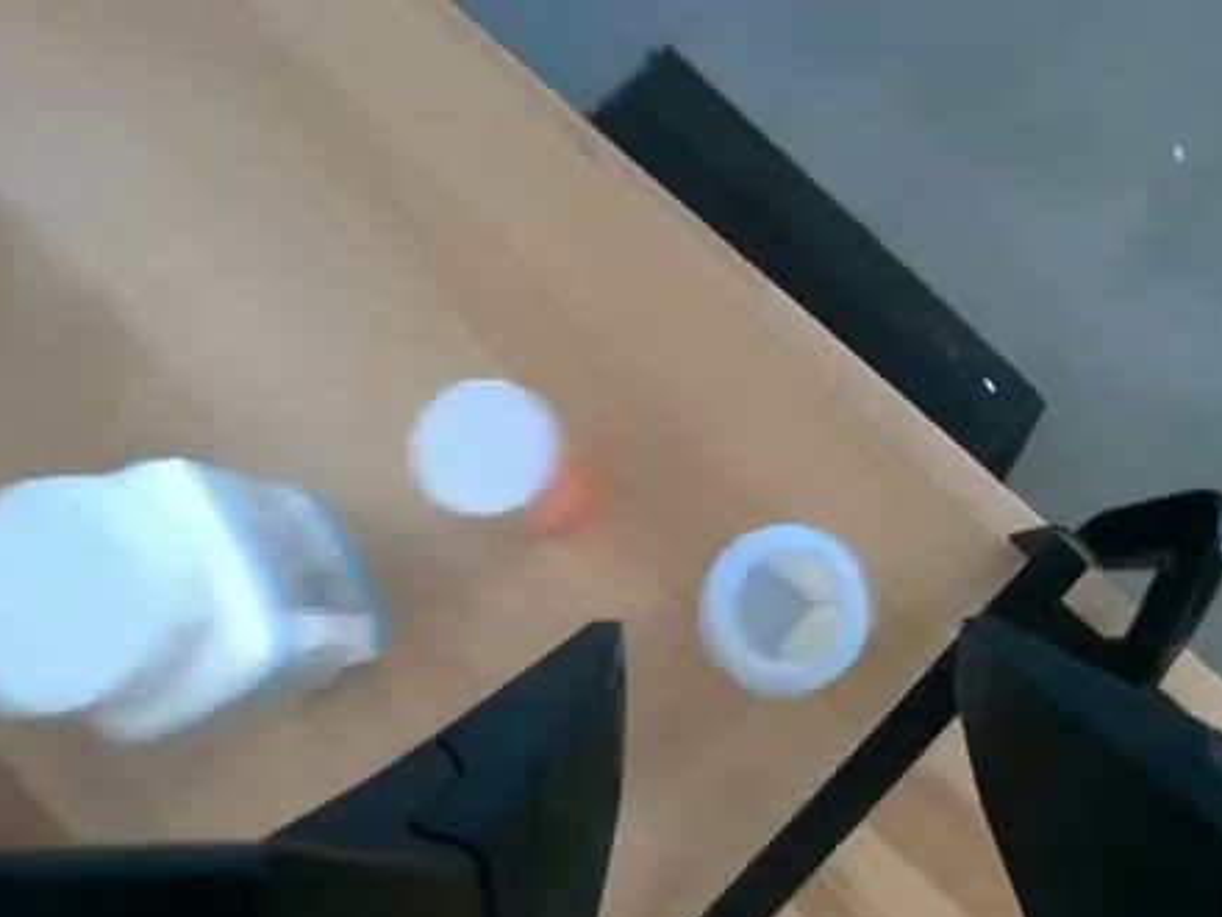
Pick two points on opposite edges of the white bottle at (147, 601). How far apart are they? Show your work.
Physical span ≈ 4.9 cm
Edge pixels: (127, 470), (168, 731)
Apparent span = √((168 − 127)² + (731 − 470)²) = 264 px
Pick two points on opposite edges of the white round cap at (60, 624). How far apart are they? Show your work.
Physical span ≈ 3.8 cm
Edge pixels: (38, 482), (74, 710)
Apparent span = √((74 − 38)² + (710 − 482)²) = 231 px
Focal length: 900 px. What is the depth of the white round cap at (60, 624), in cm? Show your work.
Depth = focal length × physical span / apparent span = 900 × 3.8 / 231 = 14.8 cm
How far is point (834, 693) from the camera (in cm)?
22.3
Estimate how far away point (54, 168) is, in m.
0.239
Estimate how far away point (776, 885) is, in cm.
18.4
